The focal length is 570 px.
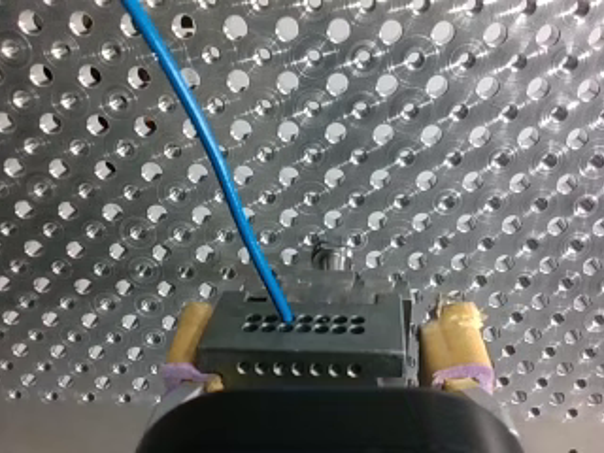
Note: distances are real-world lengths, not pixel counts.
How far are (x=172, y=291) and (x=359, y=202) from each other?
0.101 metres

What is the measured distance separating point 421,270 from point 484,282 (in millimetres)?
30

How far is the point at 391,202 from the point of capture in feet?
0.825

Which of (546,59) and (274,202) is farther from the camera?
(274,202)

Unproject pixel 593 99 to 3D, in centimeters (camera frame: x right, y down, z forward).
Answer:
(11.7, -5.1, 22.7)

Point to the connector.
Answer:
[302,350]

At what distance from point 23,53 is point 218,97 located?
0.078m

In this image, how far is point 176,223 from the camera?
262mm

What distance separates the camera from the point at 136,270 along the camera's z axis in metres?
0.274

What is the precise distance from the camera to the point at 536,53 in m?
0.221

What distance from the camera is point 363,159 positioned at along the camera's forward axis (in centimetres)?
24.3

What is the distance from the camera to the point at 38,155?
252 millimetres

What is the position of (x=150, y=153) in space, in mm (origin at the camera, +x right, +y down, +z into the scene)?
(-65, -31, 248)

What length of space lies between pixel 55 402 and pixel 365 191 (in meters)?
0.206

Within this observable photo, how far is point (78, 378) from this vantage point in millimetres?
305

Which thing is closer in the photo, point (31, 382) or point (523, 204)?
point (523, 204)

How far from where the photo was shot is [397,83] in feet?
0.752

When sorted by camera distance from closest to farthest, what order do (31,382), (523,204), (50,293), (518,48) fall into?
1. (518,48)
2. (523,204)
3. (50,293)
4. (31,382)
